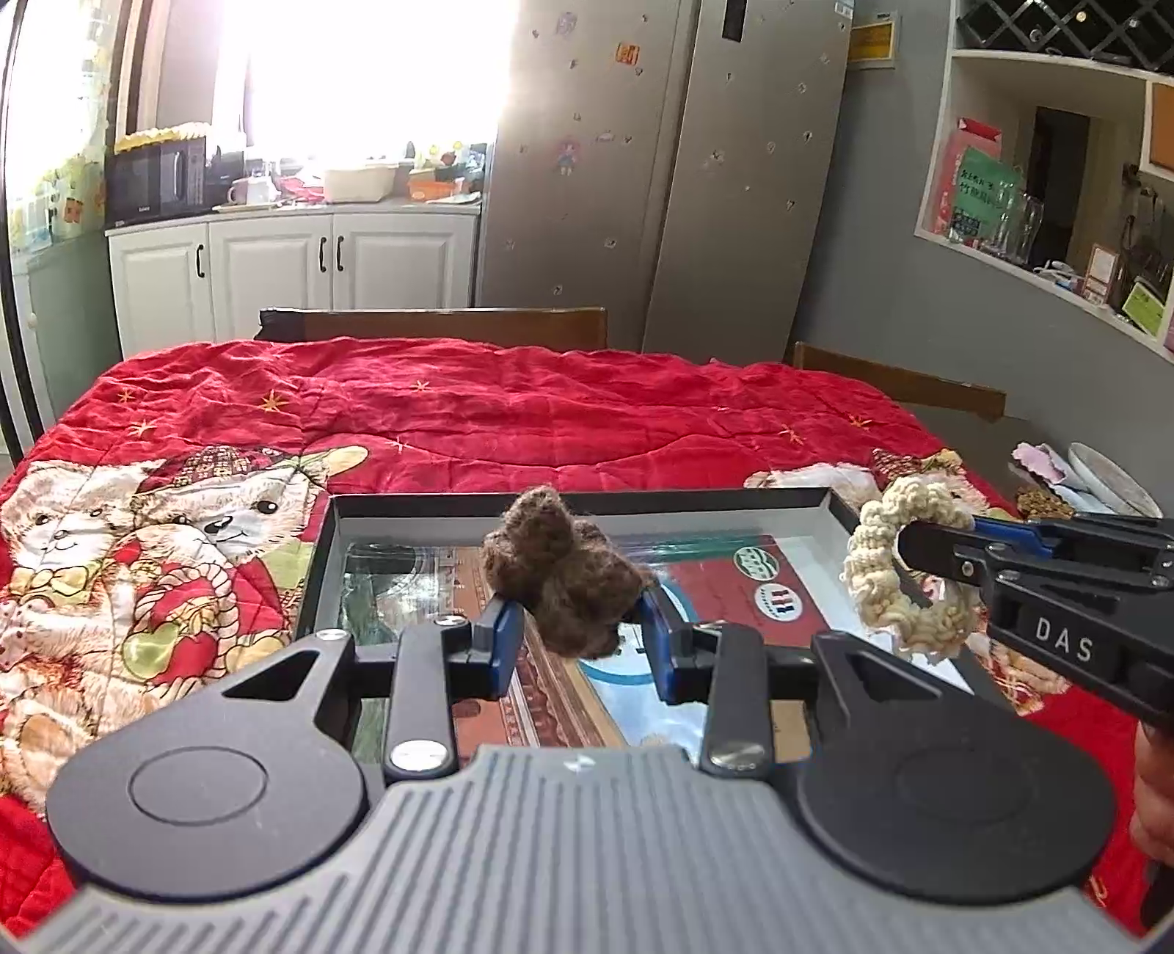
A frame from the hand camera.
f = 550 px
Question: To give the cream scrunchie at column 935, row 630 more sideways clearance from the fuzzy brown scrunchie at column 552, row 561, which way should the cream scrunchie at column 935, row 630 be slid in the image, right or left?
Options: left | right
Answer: right

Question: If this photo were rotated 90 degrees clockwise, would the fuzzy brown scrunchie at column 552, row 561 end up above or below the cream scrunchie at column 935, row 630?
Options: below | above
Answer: above

